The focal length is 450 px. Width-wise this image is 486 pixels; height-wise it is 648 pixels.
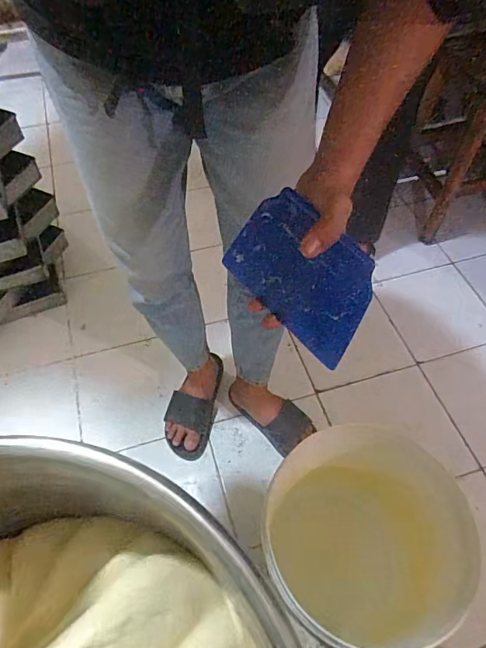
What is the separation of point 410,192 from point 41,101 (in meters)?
1.621

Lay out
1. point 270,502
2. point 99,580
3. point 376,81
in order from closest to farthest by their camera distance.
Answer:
1. point 376,81
2. point 99,580
3. point 270,502

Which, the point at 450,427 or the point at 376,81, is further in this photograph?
the point at 450,427

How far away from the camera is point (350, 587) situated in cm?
81.4

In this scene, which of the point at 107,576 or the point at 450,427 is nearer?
the point at 107,576

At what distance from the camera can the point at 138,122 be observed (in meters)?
0.576

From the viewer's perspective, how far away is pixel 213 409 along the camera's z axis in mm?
1135

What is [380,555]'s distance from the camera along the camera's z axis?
80.7 cm

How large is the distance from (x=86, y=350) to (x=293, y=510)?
70.1 centimetres

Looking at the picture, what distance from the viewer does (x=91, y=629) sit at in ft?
1.487

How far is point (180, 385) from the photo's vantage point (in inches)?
46.41

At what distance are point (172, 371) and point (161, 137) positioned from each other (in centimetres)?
71.1

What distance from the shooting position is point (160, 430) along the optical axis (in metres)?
1.117

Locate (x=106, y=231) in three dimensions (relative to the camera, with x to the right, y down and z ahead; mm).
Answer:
(-216, -146, 708)

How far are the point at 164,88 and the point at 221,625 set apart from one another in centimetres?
61.3

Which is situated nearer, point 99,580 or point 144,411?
point 99,580

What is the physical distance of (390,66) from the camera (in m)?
0.398

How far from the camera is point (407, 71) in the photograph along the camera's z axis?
1.326 feet

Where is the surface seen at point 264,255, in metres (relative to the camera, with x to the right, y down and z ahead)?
(0.022, -0.072, 0.465)

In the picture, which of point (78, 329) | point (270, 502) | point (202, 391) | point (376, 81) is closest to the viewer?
point (376, 81)

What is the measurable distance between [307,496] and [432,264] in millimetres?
965

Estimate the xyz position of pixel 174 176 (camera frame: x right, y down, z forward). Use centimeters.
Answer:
(-10.4, -22.4, 67.9)

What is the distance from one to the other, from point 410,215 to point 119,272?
3.349ft
